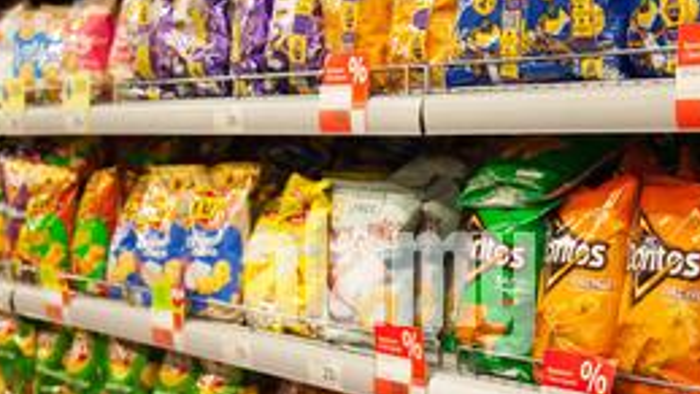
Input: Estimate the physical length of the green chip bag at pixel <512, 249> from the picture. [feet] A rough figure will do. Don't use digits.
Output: One foot.
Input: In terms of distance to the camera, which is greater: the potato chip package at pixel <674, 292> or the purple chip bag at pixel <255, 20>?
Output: The purple chip bag.
